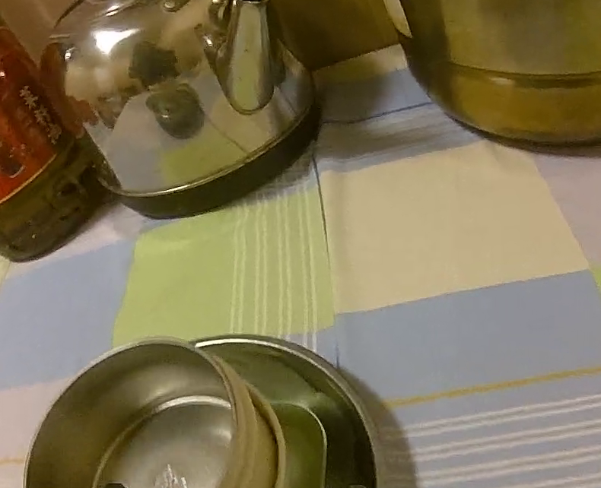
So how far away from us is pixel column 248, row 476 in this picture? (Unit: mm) Roughly 212 mm from the viewpoint.
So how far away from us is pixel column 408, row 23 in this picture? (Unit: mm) Roughly 407 mm from the viewpoint.
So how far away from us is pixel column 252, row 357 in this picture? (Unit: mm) Roughly 329 mm from the viewpoint.
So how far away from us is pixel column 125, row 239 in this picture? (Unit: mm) Roughly 516 mm from the viewpoint.
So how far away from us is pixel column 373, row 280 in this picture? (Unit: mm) Roughly 379 mm from the viewpoint.
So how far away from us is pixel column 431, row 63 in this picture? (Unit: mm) Roughly 422 mm from the viewpoint.
